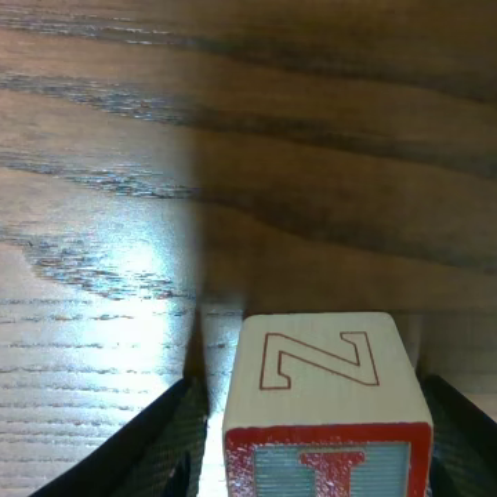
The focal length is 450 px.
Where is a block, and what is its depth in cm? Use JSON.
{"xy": [326, 416], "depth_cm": 6.2}
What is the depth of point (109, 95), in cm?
7.4
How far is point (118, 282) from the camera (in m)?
0.086
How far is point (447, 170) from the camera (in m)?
0.080
